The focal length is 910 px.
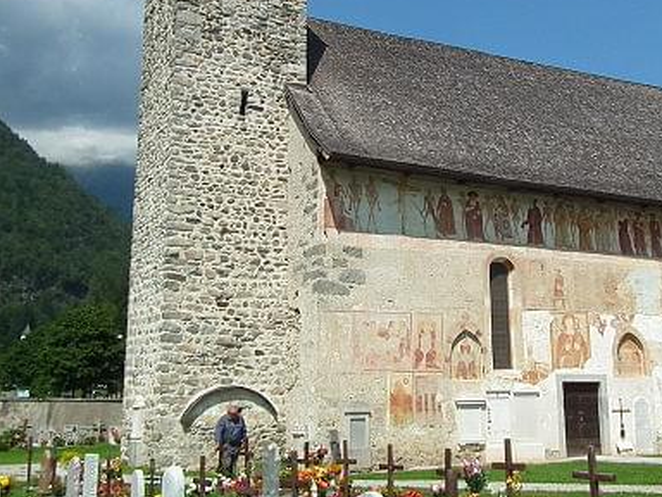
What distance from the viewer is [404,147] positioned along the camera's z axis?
23.6 meters

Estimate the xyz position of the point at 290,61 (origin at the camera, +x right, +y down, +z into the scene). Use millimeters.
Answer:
(-1082, -5077, 24797)

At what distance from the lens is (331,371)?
21843 millimetres

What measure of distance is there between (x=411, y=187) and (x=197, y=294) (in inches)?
233

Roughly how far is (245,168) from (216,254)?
2.41m

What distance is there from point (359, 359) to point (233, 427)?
352cm

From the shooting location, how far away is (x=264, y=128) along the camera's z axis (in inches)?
952

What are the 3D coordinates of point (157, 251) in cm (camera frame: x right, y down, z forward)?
(-414, 3, 2292)

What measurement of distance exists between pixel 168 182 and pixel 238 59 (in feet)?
12.7

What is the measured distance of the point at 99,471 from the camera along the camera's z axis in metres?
17.9

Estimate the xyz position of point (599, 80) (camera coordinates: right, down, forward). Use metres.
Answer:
(10.05, -6.32, 33.12)

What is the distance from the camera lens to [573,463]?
23.3m

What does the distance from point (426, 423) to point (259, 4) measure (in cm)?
1185

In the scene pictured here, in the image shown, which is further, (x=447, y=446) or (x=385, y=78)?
(x=385, y=78)

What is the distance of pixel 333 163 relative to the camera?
2244 cm

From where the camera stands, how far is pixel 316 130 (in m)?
22.6

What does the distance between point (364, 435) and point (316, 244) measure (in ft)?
15.3

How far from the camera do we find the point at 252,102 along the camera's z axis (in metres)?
24.1

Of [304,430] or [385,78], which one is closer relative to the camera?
[304,430]

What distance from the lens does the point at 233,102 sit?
78.6 feet
